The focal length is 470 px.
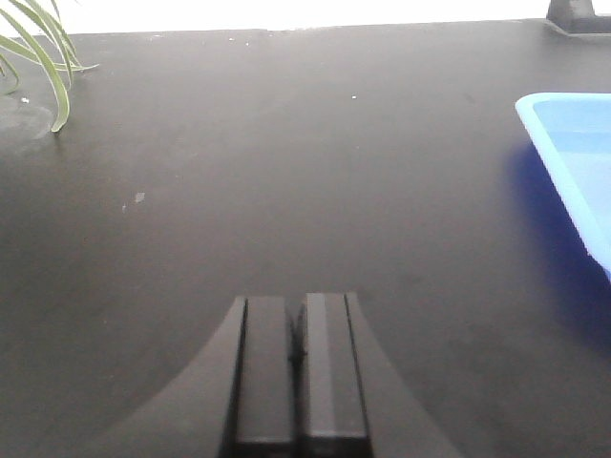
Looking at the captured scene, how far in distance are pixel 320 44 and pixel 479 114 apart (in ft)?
0.98

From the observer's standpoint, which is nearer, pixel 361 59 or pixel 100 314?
pixel 100 314

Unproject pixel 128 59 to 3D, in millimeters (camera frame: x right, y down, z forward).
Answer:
(-242, -214, 681)

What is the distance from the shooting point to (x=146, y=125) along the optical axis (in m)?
0.51

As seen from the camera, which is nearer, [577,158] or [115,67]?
[577,158]

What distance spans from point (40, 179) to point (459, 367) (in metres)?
0.38

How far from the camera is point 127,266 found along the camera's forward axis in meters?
0.33

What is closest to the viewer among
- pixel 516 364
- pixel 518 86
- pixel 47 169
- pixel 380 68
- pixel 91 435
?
pixel 91 435

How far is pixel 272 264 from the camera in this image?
0.32 meters

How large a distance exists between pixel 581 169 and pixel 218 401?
1.351 ft

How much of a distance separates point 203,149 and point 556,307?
1.057ft

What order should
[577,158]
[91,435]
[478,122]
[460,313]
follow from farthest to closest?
[478,122] → [577,158] → [460,313] → [91,435]

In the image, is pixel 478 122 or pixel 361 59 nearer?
pixel 478 122

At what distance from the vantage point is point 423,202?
1.212ft

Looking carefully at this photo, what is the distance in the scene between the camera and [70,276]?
32.1cm

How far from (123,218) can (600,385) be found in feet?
1.08

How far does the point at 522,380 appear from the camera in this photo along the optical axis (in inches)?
9.55

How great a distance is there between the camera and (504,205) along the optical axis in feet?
1.19

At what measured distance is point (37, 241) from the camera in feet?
1.16

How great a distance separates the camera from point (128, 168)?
434 mm

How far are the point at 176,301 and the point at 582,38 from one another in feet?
2.20

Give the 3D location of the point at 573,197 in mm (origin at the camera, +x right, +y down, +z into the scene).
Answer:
(182, -7, 311)

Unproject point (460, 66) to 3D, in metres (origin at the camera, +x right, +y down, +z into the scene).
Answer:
(0.209, -0.181, 0.602)
